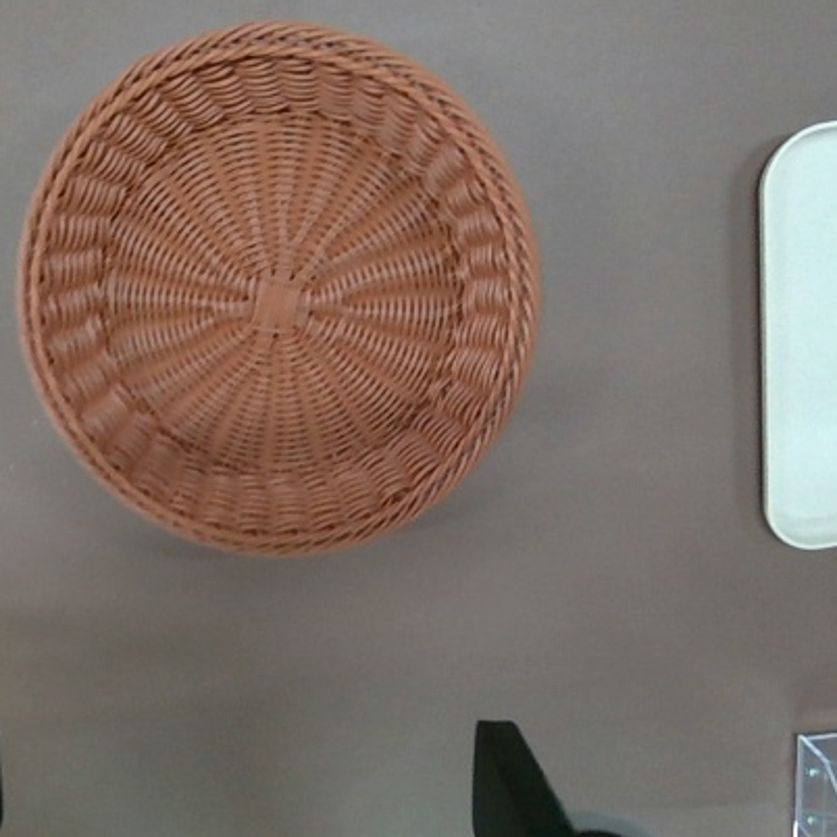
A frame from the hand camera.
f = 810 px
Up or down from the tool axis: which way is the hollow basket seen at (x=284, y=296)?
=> up
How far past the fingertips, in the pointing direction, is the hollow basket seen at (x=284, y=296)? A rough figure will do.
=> 35 centimetres
